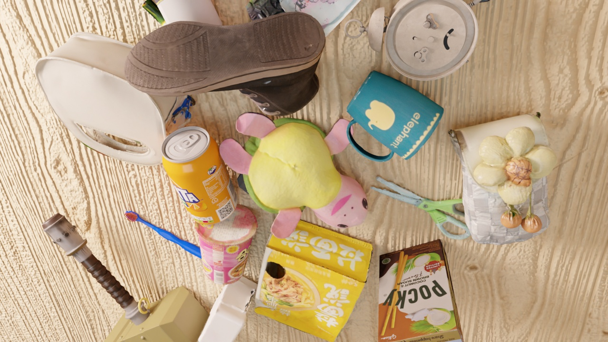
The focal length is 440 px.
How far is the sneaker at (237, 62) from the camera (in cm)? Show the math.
Edge pixels: (124, 63), (318, 63)
True size across the line of sight: about 23.9 cm
Size in the image = 318 - 124 = 194 px
Depth = focal length * true size / size in the image = 440 * 23.9 / 194 = 54.2 cm
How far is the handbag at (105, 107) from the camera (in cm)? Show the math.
Edge pixels: (41, 57), (161, 161)
True size across the line of sight: about 23.2 cm
Size in the image = sqrt((161 - 41)^2 + (161 - 57)^2) = 159 px
Depth = focal length * true size / size in the image = 440 * 23.2 / 159 = 64.2 cm
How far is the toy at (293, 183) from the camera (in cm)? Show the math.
Edge pixels: (219, 145), (347, 145)
True size across the line of sight: about 18.3 cm
Size in the image = 347 - 219 = 128 px
Depth = focal length * true size / size in the image = 440 * 18.3 / 128 = 62.9 cm
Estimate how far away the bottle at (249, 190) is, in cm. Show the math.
Edge pixels: (238, 175), (302, 210)
True size across the line of sight: about 11.3 cm
Size in the image = sqrt((302 - 238)^2 + (210 - 175)^2) = 73 px
Depth = focal length * true size / size in the image = 440 * 11.3 / 73 = 68.1 cm
